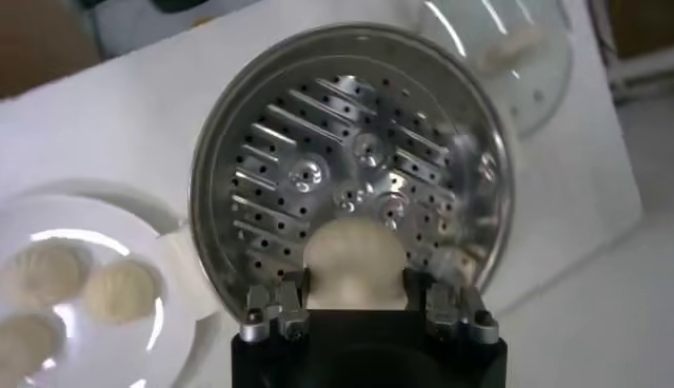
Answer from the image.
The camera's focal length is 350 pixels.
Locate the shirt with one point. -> This photo doesn't show any shirt.
